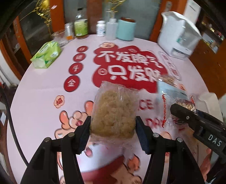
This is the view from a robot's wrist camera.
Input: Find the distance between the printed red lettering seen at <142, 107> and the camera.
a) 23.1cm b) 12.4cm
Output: a) 23.1cm
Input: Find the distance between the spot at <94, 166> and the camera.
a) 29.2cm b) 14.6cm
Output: b) 14.6cm
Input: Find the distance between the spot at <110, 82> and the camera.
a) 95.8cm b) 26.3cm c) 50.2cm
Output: b) 26.3cm
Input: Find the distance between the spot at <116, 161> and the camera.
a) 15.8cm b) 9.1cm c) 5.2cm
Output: a) 15.8cm
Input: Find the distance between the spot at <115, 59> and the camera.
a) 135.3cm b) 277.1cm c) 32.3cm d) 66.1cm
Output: c) 32.3cm
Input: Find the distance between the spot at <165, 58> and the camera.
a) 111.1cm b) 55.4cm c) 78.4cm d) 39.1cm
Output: d) 39.1cm
